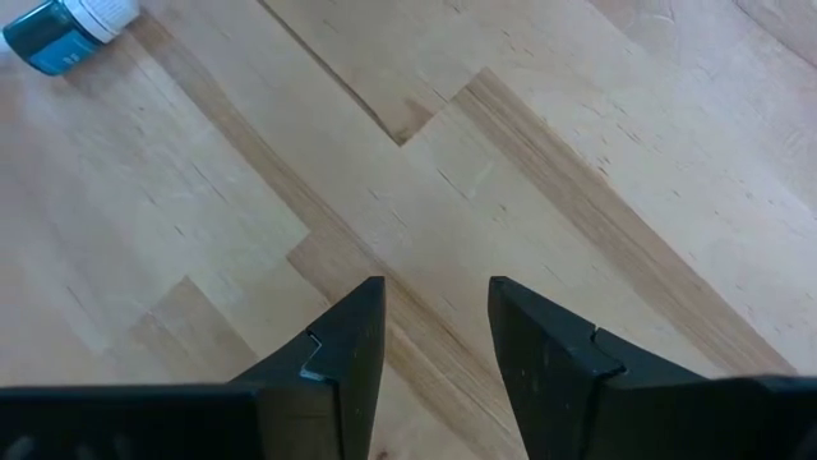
### Is the teal bottle at [70, 26] further left than the gripper is?
Yes.

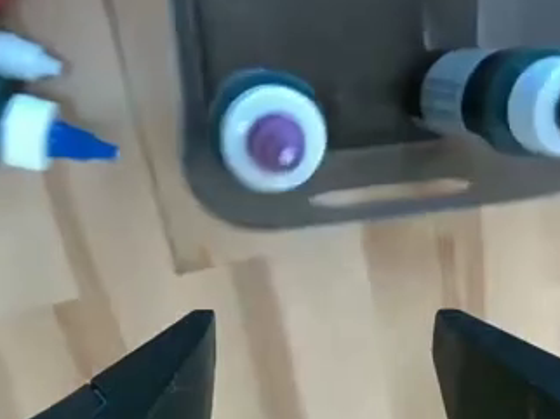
### Is the white collar at [522, 103] further left than the gripper is?
No.

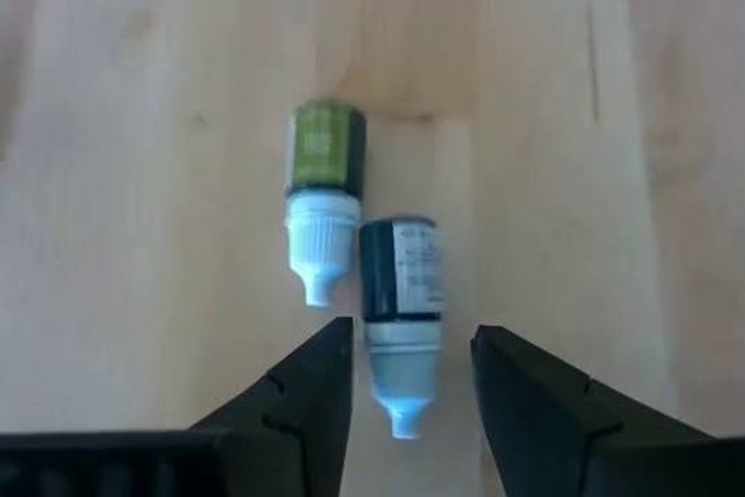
### Is the green-labelled bottle at [322, 163] further left than the gripper is?
Yes.

